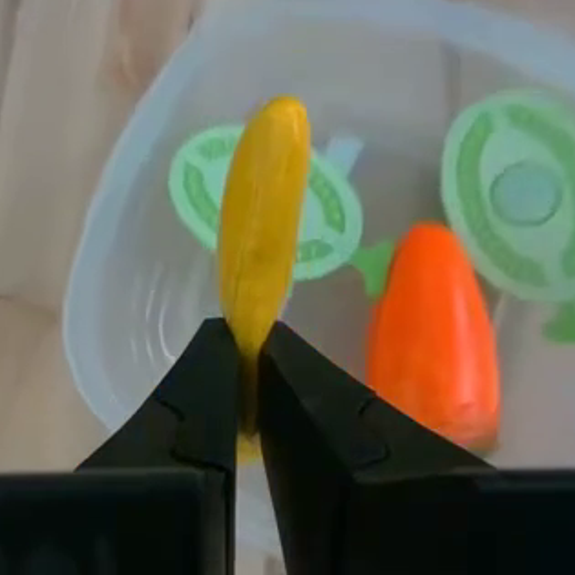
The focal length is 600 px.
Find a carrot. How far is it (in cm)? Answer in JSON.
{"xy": [433, 373], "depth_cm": 17.1}
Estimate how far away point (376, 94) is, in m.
0.229
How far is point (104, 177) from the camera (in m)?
0.199
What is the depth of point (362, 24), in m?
0.197
